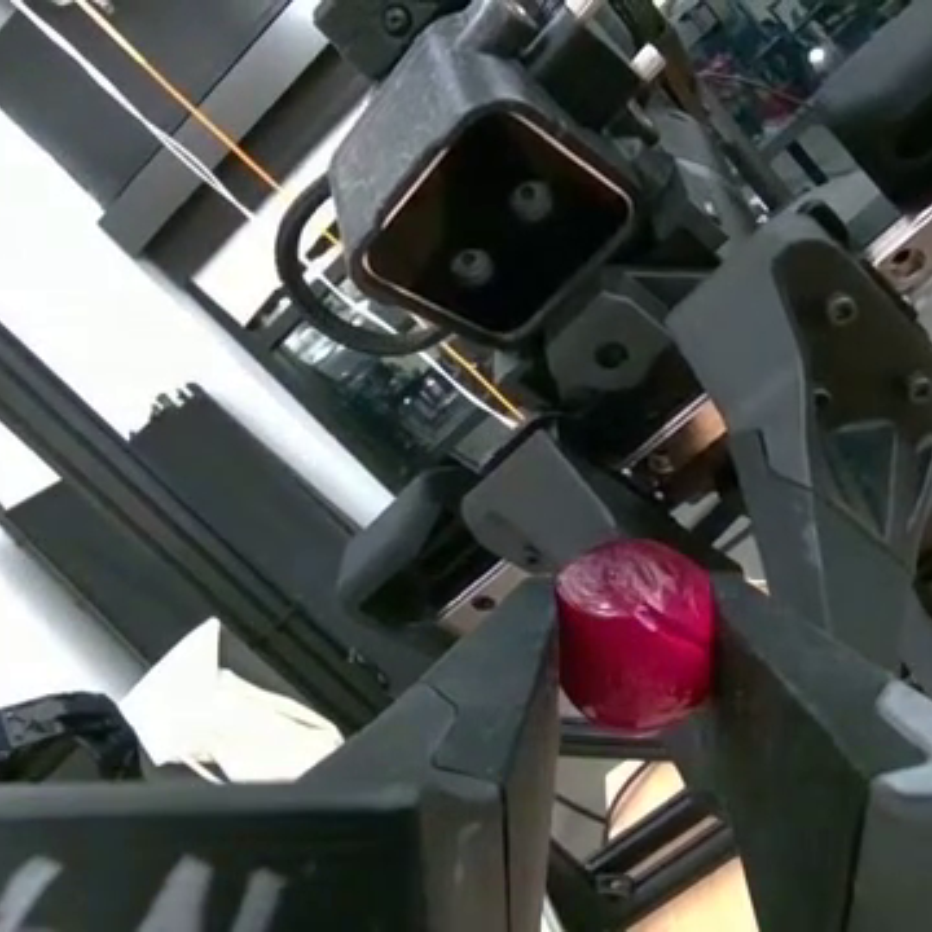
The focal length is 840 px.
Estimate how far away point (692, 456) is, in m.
0.182
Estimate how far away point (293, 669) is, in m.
0.564
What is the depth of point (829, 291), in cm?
14.5
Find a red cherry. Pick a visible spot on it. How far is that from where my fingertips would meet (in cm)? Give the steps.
Where the fingertips would meet: pixel (642, 608), depth ≈ 10.9 cm
Red cherry: pixel (632, 591), depth ≈ 9.8 cm
Forward = object depth - fingertip depth = 9.8 - 10.9 = -1.1 cm
Right of the fingertips ≈ -0.2 cm
Down from the fingertips ≈ -0.4 cm
Total distance = √(forward² + right² + down²) = √((-1.1)² + (-0.2)² + (-0.4)²) = 1.2 cm
